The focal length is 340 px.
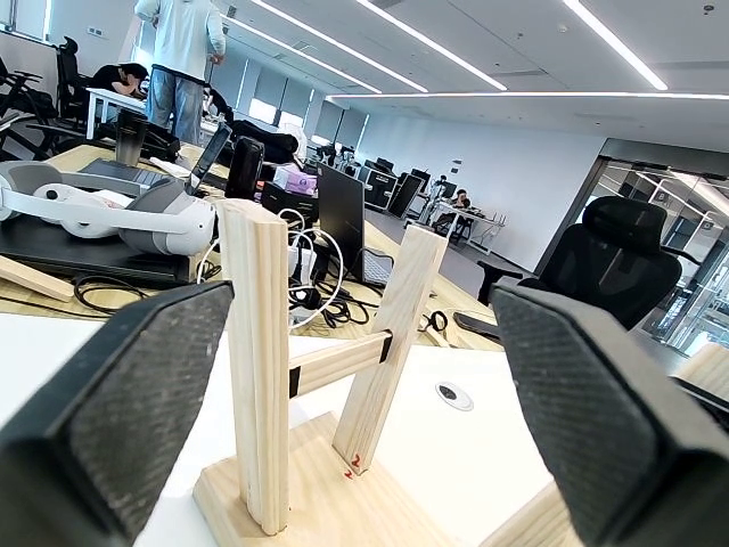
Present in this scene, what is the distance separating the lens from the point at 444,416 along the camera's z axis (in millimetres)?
464

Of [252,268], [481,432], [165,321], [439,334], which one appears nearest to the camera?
[165,321]

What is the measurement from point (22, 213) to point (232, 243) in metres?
0.59

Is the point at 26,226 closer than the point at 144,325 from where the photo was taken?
No

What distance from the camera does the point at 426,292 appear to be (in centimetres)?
23.8

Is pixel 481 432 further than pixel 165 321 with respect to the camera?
Yes

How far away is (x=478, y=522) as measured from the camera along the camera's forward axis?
0.33 metres

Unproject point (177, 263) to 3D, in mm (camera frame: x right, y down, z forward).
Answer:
(-294, -28, 549)

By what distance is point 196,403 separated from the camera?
0.08 m

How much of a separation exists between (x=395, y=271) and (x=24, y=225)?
1.877 feet

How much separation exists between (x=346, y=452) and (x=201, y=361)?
257 mm

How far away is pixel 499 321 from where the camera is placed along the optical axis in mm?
92

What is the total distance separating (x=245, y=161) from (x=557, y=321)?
1.15 meters

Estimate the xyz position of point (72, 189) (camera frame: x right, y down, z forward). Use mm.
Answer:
(-449, -142, 534)

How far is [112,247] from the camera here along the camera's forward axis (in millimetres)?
520

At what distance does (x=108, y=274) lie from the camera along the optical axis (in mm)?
468

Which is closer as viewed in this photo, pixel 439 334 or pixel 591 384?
pixel 591 384

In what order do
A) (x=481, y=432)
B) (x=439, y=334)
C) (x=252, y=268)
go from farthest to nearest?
1. (x=439, y=334)
2. (x=481, y=432)
3. (x=252, y=268)

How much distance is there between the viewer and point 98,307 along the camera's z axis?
1.373 feet

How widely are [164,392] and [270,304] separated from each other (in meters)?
0.09

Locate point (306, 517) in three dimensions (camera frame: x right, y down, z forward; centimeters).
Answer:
(-3.9, 16.6, 24.3)

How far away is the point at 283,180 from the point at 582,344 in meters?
1.27

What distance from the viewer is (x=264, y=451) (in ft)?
0.66
